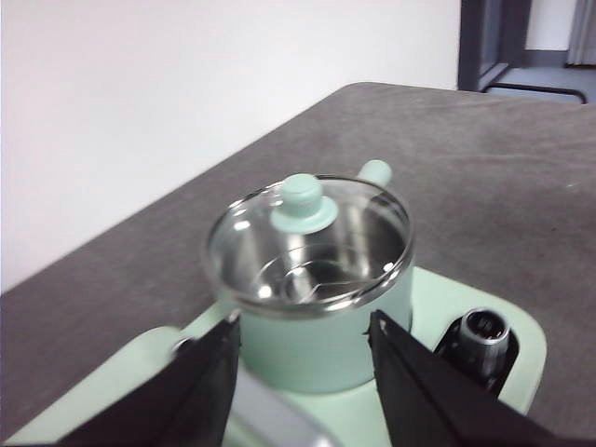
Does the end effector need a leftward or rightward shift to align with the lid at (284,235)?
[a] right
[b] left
b
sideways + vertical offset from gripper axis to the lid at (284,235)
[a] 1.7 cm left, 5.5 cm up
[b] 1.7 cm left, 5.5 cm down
b
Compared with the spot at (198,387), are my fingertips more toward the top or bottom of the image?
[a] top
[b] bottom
a
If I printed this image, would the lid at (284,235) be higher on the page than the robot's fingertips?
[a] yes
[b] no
a
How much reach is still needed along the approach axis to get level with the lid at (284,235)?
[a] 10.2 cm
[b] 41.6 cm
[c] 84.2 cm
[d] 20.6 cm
d
